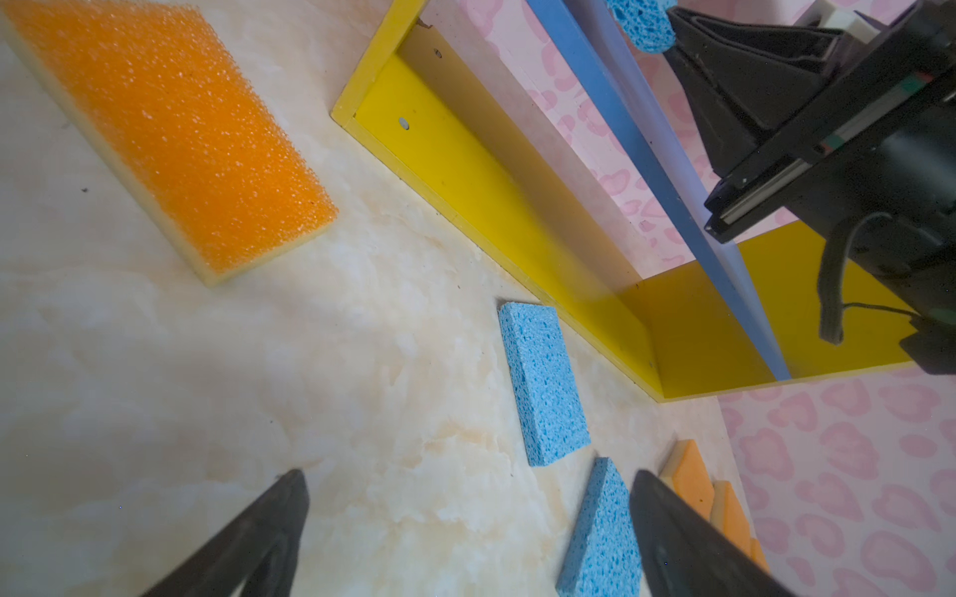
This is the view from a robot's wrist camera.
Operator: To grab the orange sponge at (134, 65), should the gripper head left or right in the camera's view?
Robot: left
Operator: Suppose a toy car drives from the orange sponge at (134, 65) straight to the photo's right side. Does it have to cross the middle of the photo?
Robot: yes
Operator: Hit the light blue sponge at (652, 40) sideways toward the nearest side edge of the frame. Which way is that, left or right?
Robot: right
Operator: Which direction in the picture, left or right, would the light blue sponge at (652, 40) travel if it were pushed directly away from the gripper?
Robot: right
